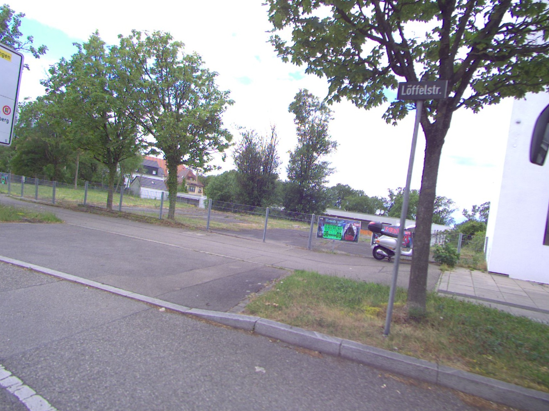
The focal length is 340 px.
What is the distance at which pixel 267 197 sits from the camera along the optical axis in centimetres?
3858

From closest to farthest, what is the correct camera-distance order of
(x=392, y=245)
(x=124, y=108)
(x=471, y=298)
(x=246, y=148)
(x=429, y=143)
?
1. (x=429, y=143)
2. (x=471, y=298)
3. (x=392, y=245)
4. (x=124, y=108)
5. (x=246, y=148)

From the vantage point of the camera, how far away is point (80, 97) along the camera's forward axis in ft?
43.3

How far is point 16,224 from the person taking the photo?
391 inches

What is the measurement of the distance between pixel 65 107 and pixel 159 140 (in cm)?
462

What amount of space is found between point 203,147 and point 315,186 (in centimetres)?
2375

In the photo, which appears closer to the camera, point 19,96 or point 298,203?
point 19,96

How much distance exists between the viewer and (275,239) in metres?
13.8

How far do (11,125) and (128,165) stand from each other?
54.8 metres

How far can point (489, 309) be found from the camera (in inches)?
204

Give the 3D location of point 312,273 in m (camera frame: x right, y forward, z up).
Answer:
(0.77, 6.78, -1.32)

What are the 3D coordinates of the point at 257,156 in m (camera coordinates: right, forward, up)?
(-1.86, 38.40, 5.31)

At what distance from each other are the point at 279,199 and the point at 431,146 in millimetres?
34838

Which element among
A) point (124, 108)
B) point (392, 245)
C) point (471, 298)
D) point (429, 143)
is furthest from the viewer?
point (124, 108)

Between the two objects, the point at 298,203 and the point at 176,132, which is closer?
the point at 176,132

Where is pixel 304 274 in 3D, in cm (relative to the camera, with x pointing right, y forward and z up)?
(60, 681, -134)

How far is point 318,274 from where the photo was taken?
660 centimetres

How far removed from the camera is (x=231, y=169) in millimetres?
47597

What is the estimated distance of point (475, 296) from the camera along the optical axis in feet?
20.7

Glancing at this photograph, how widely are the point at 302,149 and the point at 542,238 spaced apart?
29166 mm

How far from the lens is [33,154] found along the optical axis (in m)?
59.4

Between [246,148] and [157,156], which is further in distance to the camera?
[246,148]

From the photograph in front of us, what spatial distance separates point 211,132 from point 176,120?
211 cm
